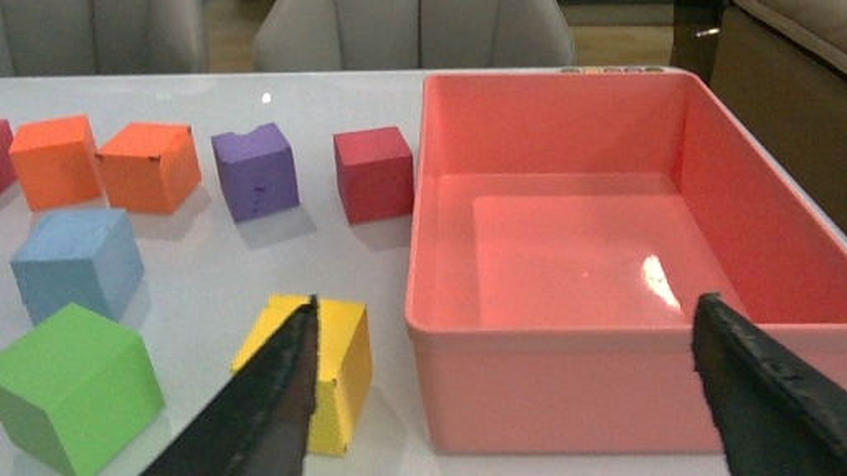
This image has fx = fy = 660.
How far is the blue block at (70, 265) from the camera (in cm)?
45.0
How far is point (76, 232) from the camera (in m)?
0.461
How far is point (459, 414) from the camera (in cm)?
35.4
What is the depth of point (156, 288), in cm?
51.0
